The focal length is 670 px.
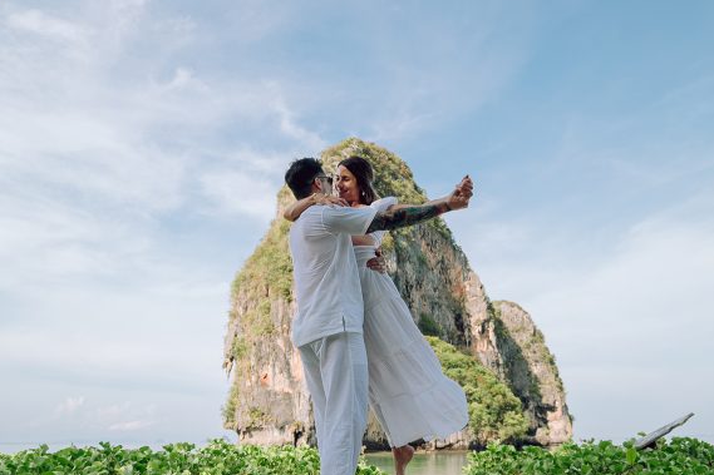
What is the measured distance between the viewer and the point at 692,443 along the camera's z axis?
19.7ft

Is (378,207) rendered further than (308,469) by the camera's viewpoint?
No

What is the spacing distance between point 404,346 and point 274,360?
163 feet

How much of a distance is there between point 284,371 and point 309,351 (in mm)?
49523

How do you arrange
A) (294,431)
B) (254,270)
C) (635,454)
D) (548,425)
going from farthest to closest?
1. (548,425)
2. (254,270)
3. (294,431)
4. (635,454)

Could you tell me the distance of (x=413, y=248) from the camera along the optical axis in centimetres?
5876

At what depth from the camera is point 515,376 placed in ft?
243

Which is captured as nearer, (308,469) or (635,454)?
(635,454)

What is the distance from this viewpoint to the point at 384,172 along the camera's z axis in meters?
63.5

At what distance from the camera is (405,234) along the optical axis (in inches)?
2231

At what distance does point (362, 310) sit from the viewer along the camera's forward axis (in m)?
4.00

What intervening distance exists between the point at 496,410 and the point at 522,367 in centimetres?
3188

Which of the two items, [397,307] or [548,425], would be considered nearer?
[397,307]

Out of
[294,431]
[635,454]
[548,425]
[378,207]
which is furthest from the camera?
[548,425]

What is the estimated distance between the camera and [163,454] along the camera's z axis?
5546 mm

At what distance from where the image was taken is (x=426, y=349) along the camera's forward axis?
4358 millimetres

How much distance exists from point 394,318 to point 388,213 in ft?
2.80

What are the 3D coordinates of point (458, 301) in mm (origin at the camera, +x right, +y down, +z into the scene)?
(10302, 6564, 67201)

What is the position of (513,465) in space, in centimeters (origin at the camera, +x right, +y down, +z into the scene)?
(137, 200, 583)

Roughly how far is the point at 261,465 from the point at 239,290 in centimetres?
5587

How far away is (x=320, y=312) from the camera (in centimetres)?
387

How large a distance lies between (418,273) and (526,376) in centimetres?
2614

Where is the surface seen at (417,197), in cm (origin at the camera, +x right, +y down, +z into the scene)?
(595, -384, 6522)
